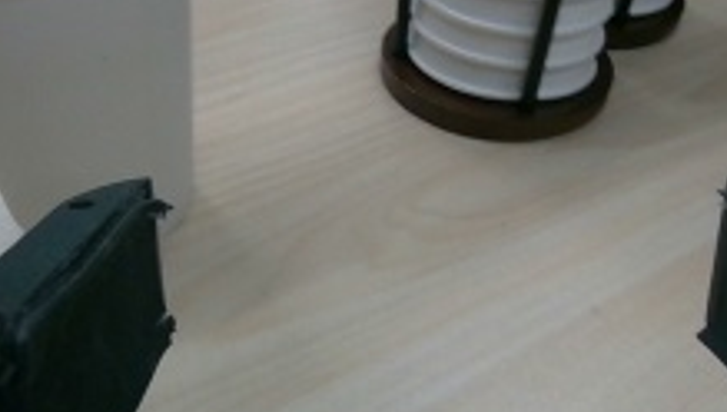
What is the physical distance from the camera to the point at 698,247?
0.26 metres

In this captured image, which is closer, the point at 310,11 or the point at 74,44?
the point at 74,44

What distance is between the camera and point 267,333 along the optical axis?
0.739 feet

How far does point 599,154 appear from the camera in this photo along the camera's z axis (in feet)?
0.98

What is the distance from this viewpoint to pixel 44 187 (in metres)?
0.22

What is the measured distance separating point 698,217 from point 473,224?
8.8cm

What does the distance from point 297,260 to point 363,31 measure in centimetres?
16.3

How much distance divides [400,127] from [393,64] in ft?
0.10

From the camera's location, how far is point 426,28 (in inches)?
11.90

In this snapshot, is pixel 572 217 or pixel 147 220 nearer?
pixel 147 220

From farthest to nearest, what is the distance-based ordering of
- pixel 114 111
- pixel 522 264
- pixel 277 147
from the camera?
pixel 277 147 > pixel 522 264 > pixel 114 111

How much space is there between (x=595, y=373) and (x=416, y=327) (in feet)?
0.18

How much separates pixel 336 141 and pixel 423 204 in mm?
50

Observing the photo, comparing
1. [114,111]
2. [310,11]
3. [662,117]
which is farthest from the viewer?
[310,11]

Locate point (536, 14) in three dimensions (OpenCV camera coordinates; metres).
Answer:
(0.066, -0.073, 0.271)

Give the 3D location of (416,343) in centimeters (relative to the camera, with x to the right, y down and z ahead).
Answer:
(1.7, 4.2, 22.4)

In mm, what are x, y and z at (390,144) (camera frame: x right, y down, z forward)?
(11, -26, 298)

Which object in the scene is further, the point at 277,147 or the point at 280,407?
the point at 277,147

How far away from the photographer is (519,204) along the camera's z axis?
27.3 cm

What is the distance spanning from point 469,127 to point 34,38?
0.18m

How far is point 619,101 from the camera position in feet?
1.08

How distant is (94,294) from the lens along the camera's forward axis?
7.9 cm

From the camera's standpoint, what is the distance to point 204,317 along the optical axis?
0.753 ft
